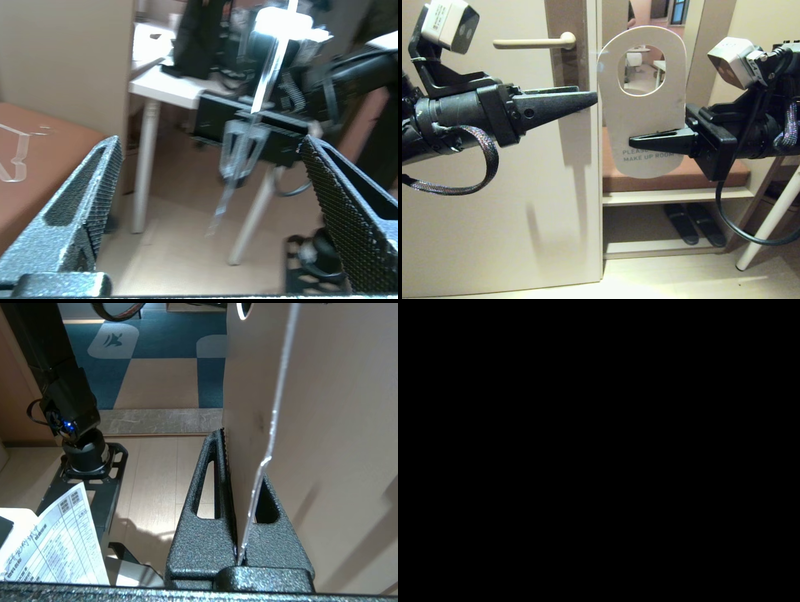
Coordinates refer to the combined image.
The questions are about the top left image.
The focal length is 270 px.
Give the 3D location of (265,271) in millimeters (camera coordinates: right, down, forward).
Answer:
(299, 555, 1216)

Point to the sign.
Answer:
[268, 70]

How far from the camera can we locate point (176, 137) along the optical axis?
2.01m

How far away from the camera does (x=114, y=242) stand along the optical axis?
3.827 ft

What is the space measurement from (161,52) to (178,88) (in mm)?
292

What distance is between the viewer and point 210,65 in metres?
1.01

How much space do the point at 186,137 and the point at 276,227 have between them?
92.2cm

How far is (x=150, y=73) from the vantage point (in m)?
0.95

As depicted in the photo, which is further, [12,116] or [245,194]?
[245,194]

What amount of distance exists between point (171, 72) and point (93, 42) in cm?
27.9

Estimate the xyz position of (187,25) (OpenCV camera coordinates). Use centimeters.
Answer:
(-4.2, -43.2, 94.4)

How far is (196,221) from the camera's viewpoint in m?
1.36

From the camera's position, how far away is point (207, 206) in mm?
1477

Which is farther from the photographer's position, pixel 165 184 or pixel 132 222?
pixel 165 184

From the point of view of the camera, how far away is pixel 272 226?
147.0cm

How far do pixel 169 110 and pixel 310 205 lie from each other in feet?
3.77

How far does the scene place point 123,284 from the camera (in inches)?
40.32

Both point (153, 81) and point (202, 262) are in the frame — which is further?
point (202, 262)
